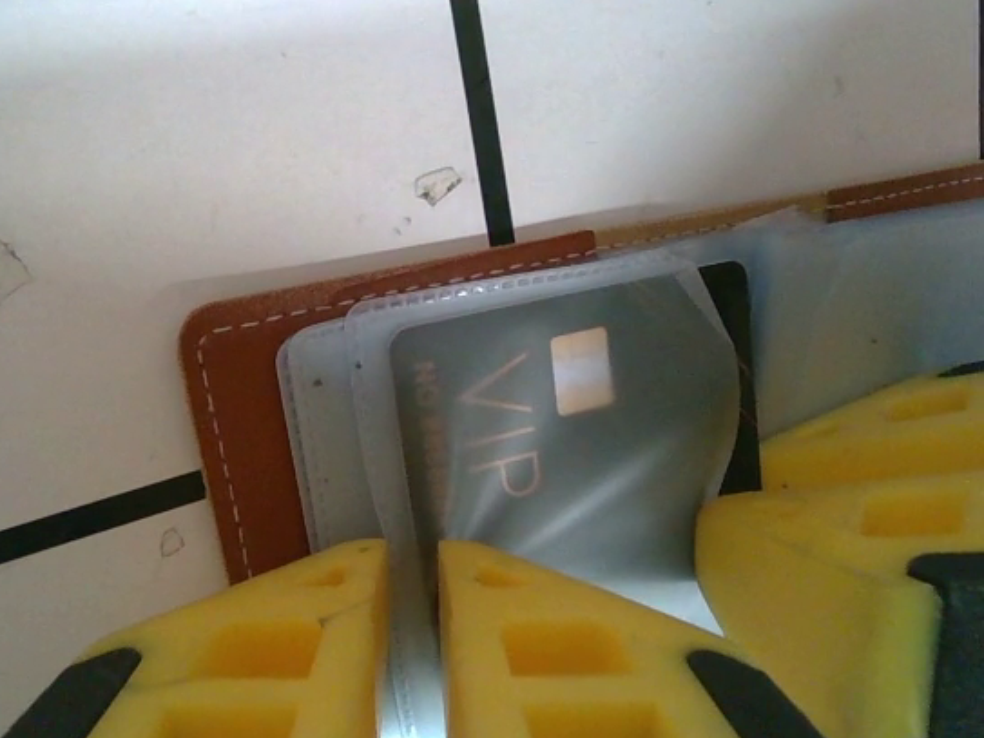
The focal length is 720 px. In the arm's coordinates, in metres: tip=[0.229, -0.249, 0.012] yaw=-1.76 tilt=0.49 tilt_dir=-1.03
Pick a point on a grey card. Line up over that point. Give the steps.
Grey card: at (586, 436)
Spot straight below the gripper: (411, 573)
Error right in the image ~ 0.024 m
Error up in the image ~ 0.016 m
Image right, in the arm's axes = (cos(yaw), sin(yaw)) = (cos(-1.76), sin(-1.76)) = (-0.188, -0.982)
Image up, in the arm's axes = (-sin(yaw), cos(yaw)) = (0.982, -0.188)
Move = error right * image right + error up * image up = 0.024 * (-0.188, -0.982) + 0.016 * (0.982, -0.188) = (0.011, -0.027) m
Target = tip + move = (0.229, -0.249) + (0.011, -0.027) = (0.240, -0.276) m
Distance to move = sqrt(0.011**2 + (-0.027)**2) = 0.029 m
Already lined up (within 0.02 m)? 0.029 >= 0.02, so no
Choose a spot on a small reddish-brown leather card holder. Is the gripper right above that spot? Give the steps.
Small reddish-brown leather card holder: at (238, 436)
Spot straight below the gripper: (411, 573)
Error right in the image ~ -0.021 m
Error up in the image ~ 0.020 m
Image right, in the arm's axes = (cos(yaw), sin(yaw)) = (cos(-1.76), sin(-1.76)) = (-0.188, -0.982)
Image up, in the arm's axes = (-sin(yaw), cos(yaw)) = (0.982, -0.188)
Move = error right * image right + error up * image up = -0.021 * (-0.188, -0.982) + 0.020 * (0.982, -0.188) = (0.024, 0.017) m
Target = tip + move = (0.229, -0.249) + (0.024, 0.017) = (0.253, -0.232) m
Distance to move = sqrt(0.024**2 + 0.017**2) = 0.029 m
Lined up (within 0.02 m)? 0.029 >= 0.02, so no
